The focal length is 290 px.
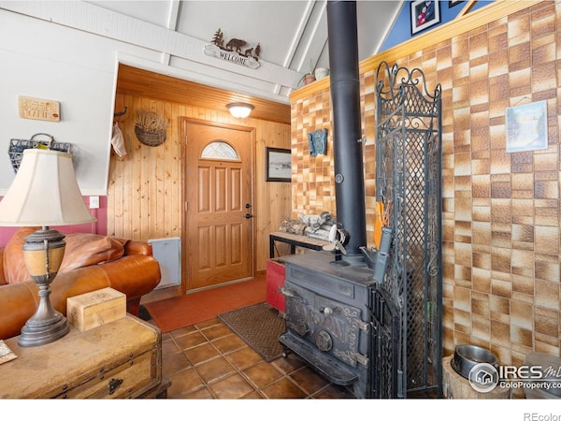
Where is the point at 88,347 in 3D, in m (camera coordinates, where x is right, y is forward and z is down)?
(-0.78, 1.19, 0.56)

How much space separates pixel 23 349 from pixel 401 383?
67.5 inches

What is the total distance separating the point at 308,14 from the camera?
274cm

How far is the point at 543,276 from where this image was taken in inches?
55.3

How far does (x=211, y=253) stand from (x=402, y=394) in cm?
270

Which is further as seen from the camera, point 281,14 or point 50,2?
point 281,14

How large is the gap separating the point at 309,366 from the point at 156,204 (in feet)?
7.69

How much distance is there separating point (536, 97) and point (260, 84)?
2237 mm

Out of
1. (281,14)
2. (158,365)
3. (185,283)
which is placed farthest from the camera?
(185,283)

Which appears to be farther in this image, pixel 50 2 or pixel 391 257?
pixel 50 2

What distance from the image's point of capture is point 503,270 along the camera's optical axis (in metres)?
1.54

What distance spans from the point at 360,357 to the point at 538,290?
3.10ft

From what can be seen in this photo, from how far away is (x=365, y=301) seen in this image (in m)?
1.47

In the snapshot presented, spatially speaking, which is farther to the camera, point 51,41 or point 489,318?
point 51,41

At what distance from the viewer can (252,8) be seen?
2.52 meters

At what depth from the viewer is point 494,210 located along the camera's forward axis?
61.6 inches

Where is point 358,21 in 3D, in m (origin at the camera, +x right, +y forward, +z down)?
(0.79, 2.92, -1.91)

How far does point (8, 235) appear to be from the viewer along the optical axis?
2.56m

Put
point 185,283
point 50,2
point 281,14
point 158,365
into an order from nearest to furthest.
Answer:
1. point 158,365
2. point 50,2
3. point 281,14
4. point 185,283

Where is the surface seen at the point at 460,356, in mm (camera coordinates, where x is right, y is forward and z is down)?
(934, 1490, 759)

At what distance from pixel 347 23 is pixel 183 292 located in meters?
3.12

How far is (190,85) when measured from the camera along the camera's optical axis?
2.77 m

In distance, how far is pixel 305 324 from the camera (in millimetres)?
1850
